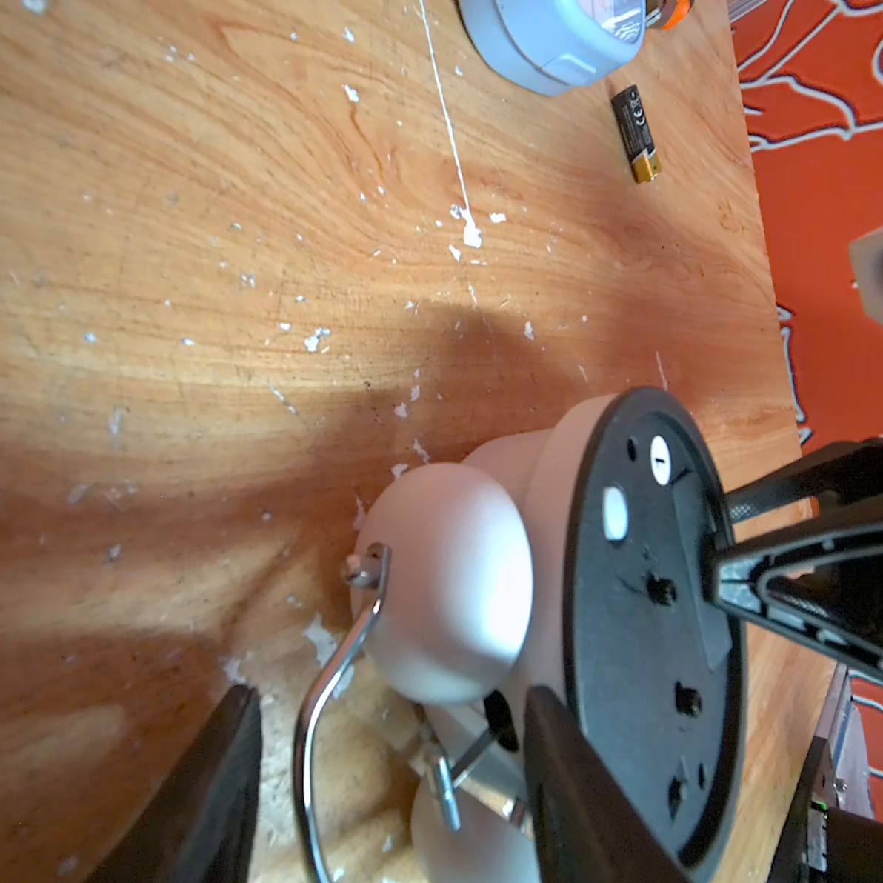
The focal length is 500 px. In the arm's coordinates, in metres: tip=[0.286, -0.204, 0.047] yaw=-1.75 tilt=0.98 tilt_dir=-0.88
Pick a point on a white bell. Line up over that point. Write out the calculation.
White bell: at (447, 586)
Spot straight below the gripper: (318, 682)
Gap right in the image ≈ 0.004 m
Gap up in the image ≈ 0.022 m
Image right, in the arm's axes = (cos(yaw), sin(yaw)) = (cos(-1.75), sin(-1.75)) = (-0.178, -0.984)
Image up, in the arm's axes = (-sin(yaw), cos(yaw)) = (0.984, -0.178)
Move = gap right × image right + gap up × image up = 0.004 × (-0.178, -0.984) + 0.022 × (0.984, -0.178) = (0.021, -0.008) m
Target = tip + move = (0.286, -0.204) + (0.021, -0.008) = (0.307, -0.212) m
Length of the move = √(0.021² + (-0.008)²) = 0.022 m
Lined up already (within 0.02 m)? 0.022 ≥ 0.02, so no
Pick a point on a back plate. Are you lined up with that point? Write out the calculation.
Back plate: at (647, 654)
Spot straight below the gripper: (318, 682)
Gap right in the image ≈ 0.052 m
Gap up in the image ≈ 0.007 m
Image right, in the arm's axes = (cos(yaw), sin(yaw)) = (cos(-1.75), sin(-1.75)) = (-0.178, -0.984)
Image up, in the arm's axes = (-sin(yaw), cos(yaw)) = (0.984, -0.178)
Move = gap right × image right + gap up × image up = 0.052 × (-0.178, -0.984) + 0.007 × (0.984, -0.178) = (-0.002, -0.052) m
Target = tip + move = (0.286, -0.204) + (-0.002, -0.052) = (0.284, -0.256) m
Length of the move = √((-0.002)² + (-0.052)²) = 0.052 m
Lined up (within 0.02 m)? 0.052 ≥ 0.02, so no
